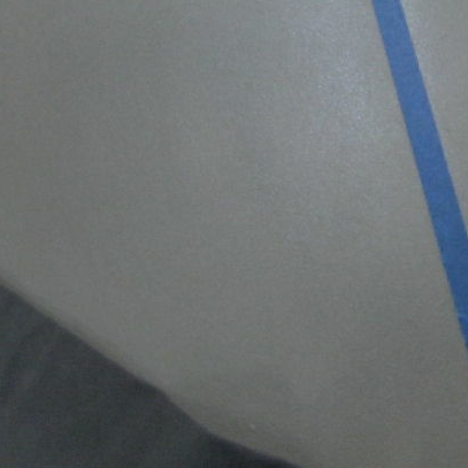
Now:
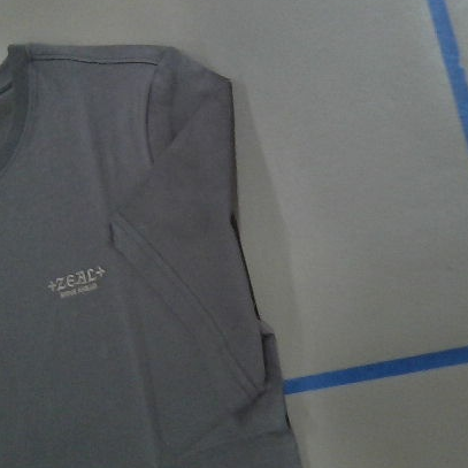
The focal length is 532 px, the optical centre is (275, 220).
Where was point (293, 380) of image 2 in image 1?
out of view
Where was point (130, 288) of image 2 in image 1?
out of view
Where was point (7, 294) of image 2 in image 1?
out of view
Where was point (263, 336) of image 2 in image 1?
out of view
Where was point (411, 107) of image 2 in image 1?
[394, 414]
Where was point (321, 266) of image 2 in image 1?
out of view
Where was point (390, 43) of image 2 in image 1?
[355, 271]
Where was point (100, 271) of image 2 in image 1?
out of view
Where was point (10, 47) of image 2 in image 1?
out of view
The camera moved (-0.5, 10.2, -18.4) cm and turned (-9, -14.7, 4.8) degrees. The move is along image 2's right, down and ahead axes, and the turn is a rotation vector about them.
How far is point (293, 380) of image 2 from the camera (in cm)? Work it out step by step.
Same point in image 1: out of view, so can't triangulate
Estimated depth ≈ 35.3 cm
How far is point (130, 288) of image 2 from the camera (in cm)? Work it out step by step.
Same point in image 1: out of view, so can't triangulate
Estimated depth ≈ 40.0 cm
